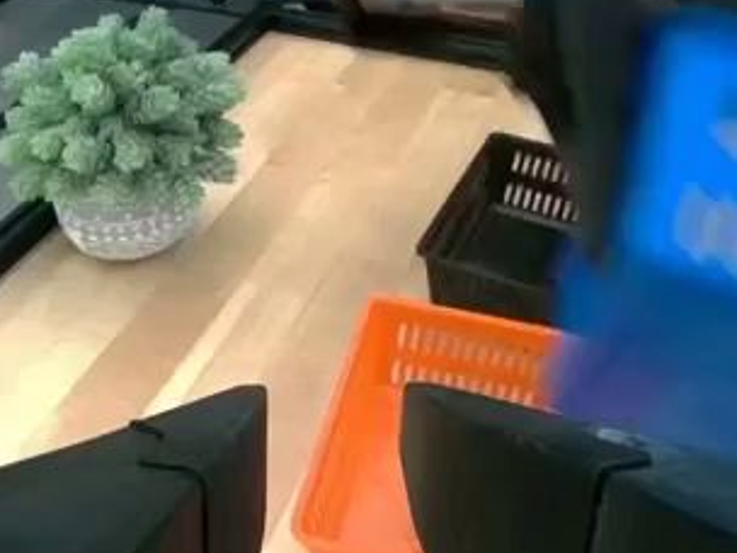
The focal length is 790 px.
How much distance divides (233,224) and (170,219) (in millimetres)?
72

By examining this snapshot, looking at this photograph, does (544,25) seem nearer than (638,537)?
No

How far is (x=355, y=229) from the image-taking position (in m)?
0.594

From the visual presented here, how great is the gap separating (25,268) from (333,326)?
22.0 centimetres

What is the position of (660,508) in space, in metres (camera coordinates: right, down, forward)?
(0.020, 0.016, 0.056)

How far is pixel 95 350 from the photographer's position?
0.468 metres

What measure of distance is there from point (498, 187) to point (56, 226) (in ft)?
1.091

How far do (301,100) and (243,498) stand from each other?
2.309 ft

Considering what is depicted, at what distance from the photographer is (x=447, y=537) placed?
9.1 centimetres

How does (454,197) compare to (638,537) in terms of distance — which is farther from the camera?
(454,197)

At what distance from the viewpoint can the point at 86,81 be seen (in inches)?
17.48

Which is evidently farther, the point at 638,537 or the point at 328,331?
the point at 328,331

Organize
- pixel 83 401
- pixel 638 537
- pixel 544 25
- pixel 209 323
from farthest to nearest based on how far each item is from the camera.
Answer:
1. pixel 209 323
2. pixel 83 401
3. pixel 544 25
4. pixel 638 537

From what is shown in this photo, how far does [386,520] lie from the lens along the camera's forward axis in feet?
1.285

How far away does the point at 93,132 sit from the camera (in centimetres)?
46.2

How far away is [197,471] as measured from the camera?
0.200 ft

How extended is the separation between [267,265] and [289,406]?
13.4 centimetres

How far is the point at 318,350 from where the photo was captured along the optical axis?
0.487 meters

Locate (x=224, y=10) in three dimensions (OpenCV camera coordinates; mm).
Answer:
(-572, -1038, 3048)

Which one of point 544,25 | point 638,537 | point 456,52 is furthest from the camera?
point 456,52

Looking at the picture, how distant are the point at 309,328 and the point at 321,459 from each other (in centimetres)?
15.8

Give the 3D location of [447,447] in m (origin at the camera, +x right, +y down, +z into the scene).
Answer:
(0.009, 0.019, 0.091)

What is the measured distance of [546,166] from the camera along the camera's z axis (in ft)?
1.947
